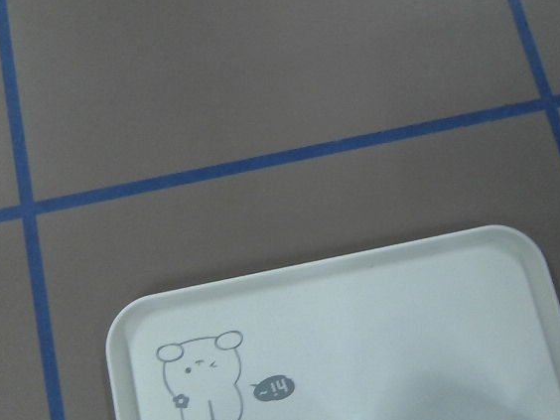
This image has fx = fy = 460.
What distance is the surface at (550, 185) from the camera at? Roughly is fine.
34cm.
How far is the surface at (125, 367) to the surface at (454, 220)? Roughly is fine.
26cm.
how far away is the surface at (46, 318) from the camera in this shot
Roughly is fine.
33cm.
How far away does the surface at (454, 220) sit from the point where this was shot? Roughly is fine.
34cm.
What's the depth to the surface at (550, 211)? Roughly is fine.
34cm.
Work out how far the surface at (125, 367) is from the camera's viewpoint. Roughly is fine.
32cm.
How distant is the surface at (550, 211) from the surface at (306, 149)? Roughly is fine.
19cm.
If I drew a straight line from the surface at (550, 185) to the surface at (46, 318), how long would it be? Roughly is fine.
38cm.
